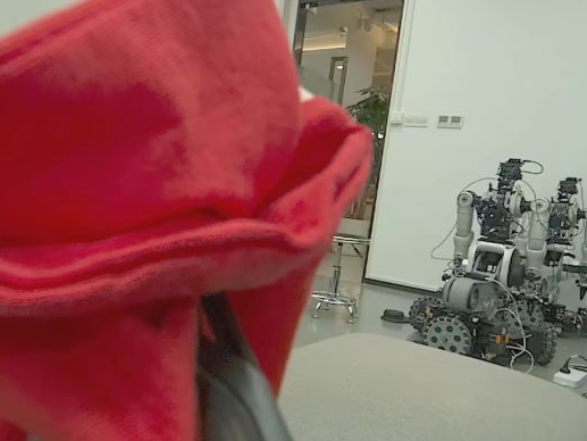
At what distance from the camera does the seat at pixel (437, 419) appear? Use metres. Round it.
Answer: I'd say 0.87m.
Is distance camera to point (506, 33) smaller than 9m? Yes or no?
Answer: yes
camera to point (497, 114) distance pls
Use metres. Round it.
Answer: It's roughly 4.11m from the lens.
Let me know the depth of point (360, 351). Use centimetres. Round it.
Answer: Roughly 115cm.
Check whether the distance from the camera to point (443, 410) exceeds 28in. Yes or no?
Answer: yes
